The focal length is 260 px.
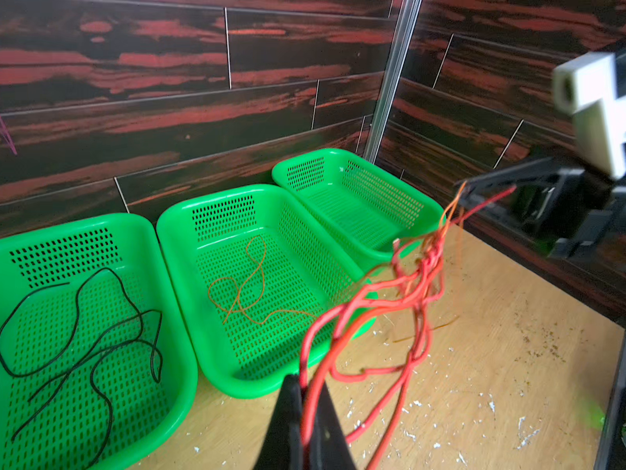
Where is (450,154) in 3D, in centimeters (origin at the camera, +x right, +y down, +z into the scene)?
(37.6, -20.6, 74.6)

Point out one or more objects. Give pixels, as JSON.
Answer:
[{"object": "black cable", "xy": [108, 269]}]

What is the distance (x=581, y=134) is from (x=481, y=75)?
0.515 metres

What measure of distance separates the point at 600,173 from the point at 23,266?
2.390 feet

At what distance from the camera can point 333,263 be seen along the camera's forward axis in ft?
1.538

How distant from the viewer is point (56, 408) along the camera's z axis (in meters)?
0.324

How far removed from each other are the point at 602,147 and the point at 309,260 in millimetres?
402

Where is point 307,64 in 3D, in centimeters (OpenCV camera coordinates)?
(-1.2, -34.5, 57.9)

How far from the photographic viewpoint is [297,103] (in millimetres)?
616

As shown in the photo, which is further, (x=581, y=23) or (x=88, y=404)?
(x=581, y=23)

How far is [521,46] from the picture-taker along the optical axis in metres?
0.568

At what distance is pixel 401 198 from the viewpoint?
672 mm

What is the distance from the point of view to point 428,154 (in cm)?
79.0

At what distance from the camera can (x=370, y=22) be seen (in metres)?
0.638

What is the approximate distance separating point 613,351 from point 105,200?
0.974 metres

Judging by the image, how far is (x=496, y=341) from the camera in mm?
497

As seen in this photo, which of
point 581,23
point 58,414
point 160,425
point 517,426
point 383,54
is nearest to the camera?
point 160,425
